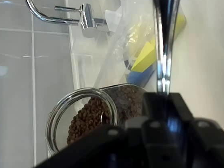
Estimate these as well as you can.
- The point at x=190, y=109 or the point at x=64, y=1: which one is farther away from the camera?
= point at x=64, y=1
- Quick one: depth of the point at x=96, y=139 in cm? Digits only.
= 11.5
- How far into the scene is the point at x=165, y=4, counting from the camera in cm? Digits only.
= 15.0
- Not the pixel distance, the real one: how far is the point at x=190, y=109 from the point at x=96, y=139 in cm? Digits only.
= 34.8
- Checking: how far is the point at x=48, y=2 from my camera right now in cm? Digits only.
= 90.7
